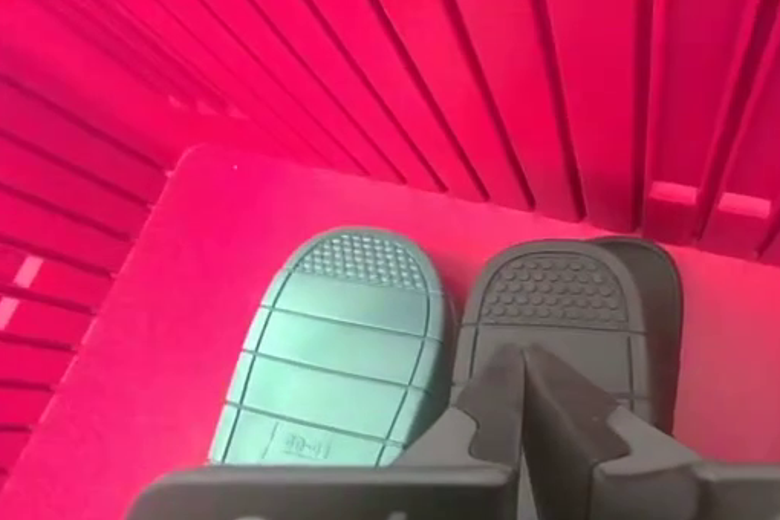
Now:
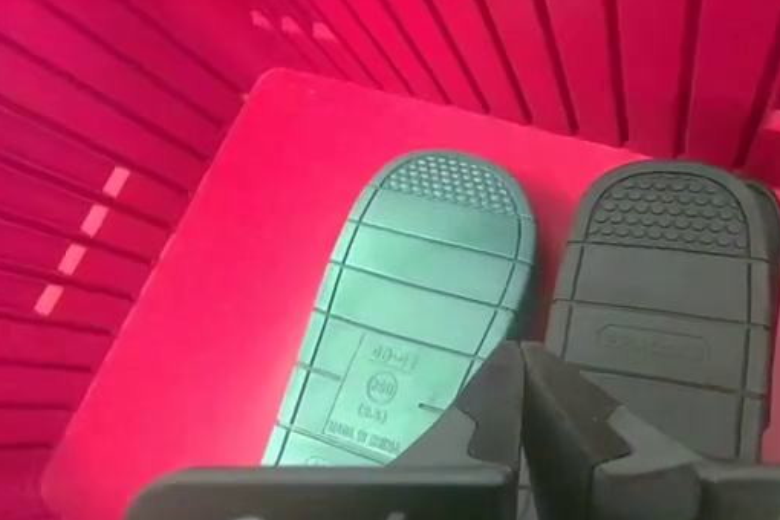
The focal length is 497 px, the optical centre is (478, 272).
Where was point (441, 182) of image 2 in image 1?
[354, 261]
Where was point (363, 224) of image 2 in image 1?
[276, 309]
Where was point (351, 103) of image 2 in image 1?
[274, 177]
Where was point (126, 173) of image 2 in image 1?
[39, 262]
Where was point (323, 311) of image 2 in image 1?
[235, 403]
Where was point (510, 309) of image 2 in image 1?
[420, 389]
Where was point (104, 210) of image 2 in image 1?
[15, 302]
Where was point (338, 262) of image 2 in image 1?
[251, 350]
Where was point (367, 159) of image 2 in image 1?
[292, 233]
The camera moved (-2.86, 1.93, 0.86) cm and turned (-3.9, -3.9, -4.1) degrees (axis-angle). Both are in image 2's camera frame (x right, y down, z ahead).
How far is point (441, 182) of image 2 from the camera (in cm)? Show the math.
Same point in image 1: (354, 261)
Lens distortion: small
Corrected for the turn = (354, 261) rotated by (3.9, 3.9, 4.1) degrees = (391, 220)
Disparity in x = 391 − 441 = -50 px
Pixels from centre = 391 − 478 = -87 px
Depth = (focal length × move right − pixels from centre × move ahead) / disparity = (497 × (-2.86) − (-87) × 0.86) / (-50) = (-1421.42 − (-74.82)) / (-50) = -1346.6 / (-50) = 26.9 cm
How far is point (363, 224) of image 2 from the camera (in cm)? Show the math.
Same point in image 1: (276, 309)
Lens distortion: small
Corrected for the turn = (276, 309) rotated by (3.9, 3.9, 4.1) degrees = (314, 262)
Disparity in x = 314 − 363 = -49 px
Pixels from centre = 314 − 478 = -164 px
Depth = (focal length × move right − pixels from centre × move ahead) / disparity = (497 × (-2.86) − (-164) × 0.86) / (-49) = (-1421.42 − (-141.04)) / (-49) = -1280.38 / (-49) = 26.1 cm
